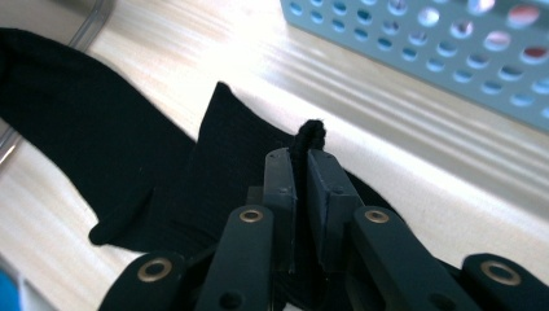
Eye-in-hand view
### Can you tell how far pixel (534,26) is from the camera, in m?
I'd estimate 0.107 metres.

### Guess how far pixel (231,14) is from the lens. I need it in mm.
Roughly 213 millimetres.

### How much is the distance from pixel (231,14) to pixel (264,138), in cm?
My estimate is 10.5 centimetres.

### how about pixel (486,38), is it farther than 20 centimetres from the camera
no

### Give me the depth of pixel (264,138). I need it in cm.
I'd estimate 17.8 centimetres.

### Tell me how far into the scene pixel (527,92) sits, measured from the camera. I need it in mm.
137 millimetres from the camera.

